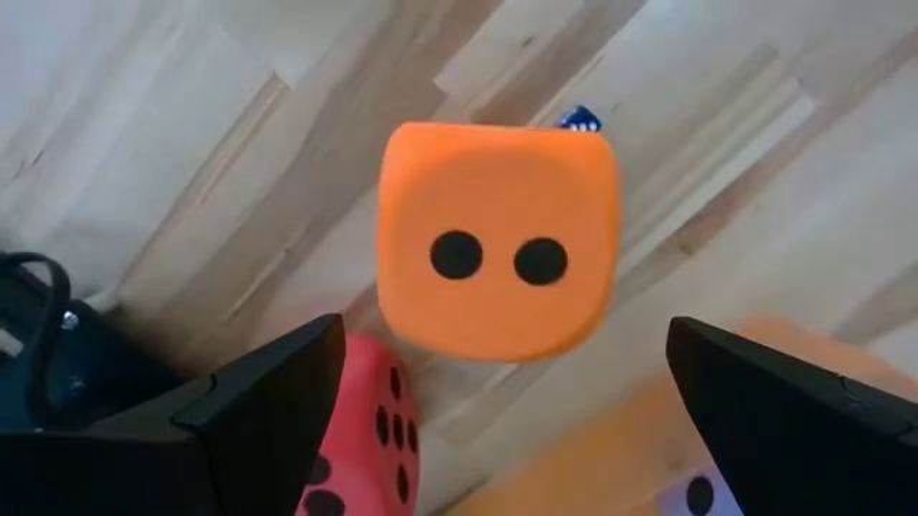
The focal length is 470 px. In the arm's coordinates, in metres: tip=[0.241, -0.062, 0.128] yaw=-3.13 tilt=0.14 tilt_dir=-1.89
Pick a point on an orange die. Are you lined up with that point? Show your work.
Orange die: pixel (499, 238)
Spot straight below the gripper: (487, 288)
Offset right in the picture ≈ 0.004 m
Offset up in the picture ≈ 0.017 m
Picture right, in the arm's axes = (cos(yaw), sin(yaw)) = (cos(-3.13), sin(-3.13)) = (-1.000, -0.012)
Picture up, in the arm's axes = (-sin(yaw), cos(yaw)) = (0.012, -1.000)
Move = offset right × picture right + offset up × picture up = 0.004 × (-1.000, -0.012) + 0.017 × (0.012, -1.000) = (-0.004, -0.017) m
New position = tip + move = (0.241, -0.062) + (-0.004, -0.017) = (0.237, -0.079) m
Length of the move = √((-0.004)² + (-0.017)²) = 0.017 m
Lined up (within 0.02 m)? 0.017 < 0.02, so yes
